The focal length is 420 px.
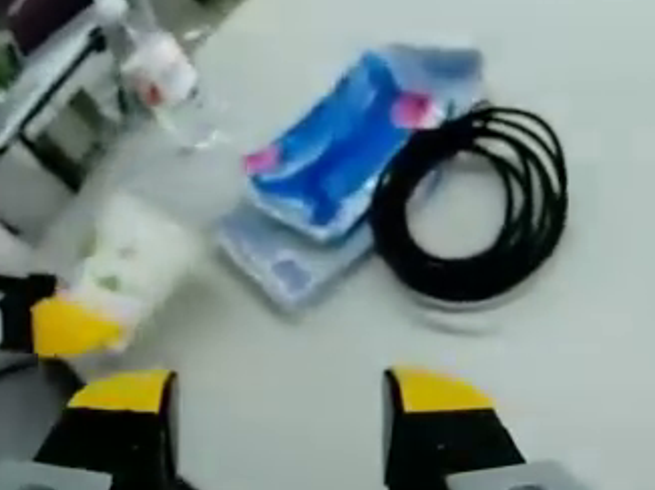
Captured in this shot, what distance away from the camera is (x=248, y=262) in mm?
249

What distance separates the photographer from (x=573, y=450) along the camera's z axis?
137 mm

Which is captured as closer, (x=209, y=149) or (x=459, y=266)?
(x=459, y=266)

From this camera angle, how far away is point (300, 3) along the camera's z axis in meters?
0.542

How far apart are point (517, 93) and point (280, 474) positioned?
271 mm

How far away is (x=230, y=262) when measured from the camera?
0.291 metres

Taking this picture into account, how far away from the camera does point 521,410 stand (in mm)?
159

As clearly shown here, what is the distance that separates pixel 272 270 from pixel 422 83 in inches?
6.20

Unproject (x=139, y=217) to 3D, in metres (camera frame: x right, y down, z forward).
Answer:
(-0.100, -0.013, 0.211)

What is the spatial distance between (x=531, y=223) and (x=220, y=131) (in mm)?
317

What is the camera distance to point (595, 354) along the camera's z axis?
0.155m

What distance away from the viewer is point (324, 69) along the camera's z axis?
1.281 feet

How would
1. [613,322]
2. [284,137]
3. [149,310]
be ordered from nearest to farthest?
[613,322], [149,310], [284,137]

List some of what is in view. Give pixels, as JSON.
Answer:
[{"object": "tabletop", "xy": [649, 314]}]

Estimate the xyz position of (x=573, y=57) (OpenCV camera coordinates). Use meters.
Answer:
(0.185, -0.126, 0.251)

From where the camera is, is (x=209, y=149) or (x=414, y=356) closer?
(x=414, y=356)

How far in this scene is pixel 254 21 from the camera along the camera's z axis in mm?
584

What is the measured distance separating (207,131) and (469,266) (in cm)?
29.2
